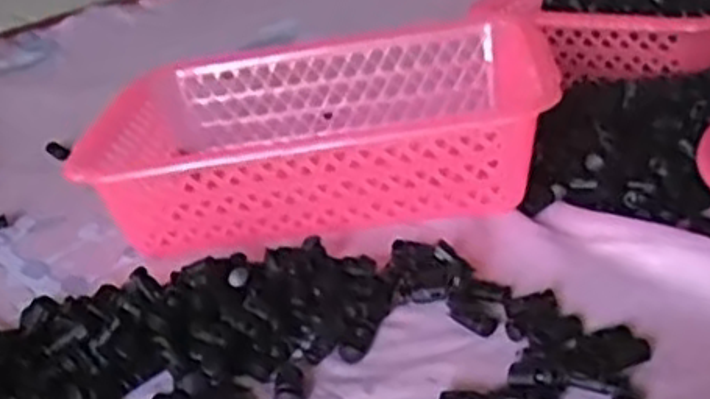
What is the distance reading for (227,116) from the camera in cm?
73.6

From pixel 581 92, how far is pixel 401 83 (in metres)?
0.130

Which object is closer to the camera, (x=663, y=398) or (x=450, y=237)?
(x=663, y=398)

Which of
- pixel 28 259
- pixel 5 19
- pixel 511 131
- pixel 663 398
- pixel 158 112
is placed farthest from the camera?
pixel 5 19

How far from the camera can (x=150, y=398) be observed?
0.475 m

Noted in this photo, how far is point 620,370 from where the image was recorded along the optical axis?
45.1 cm

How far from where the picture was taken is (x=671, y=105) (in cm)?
64.8

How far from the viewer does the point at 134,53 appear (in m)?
1.048

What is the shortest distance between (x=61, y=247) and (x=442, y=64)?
30.3 cm

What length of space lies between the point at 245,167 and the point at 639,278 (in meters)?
0.231

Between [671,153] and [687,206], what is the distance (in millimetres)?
50

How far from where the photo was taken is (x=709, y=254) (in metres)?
0.501

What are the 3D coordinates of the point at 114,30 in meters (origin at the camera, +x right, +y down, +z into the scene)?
(-0.279, -0.196, 1.103)

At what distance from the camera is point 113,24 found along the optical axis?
1.117m

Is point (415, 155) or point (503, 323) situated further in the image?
point (415, 155)

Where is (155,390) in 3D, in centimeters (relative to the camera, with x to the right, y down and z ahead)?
(-10.3, 9.9, 48.4)

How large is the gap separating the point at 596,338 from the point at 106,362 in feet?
0.810

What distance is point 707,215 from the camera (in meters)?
0.561

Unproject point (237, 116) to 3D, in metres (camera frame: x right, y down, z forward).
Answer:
(-0.091, -0.064, 0.735)

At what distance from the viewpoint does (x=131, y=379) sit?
0.484 meters

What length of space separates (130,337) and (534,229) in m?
0.247

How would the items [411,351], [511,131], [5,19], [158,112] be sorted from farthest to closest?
1. [5,19]
2. [158,112]
3. [511,131]
4. [411,351]

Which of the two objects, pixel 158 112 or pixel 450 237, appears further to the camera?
pixel 158 112
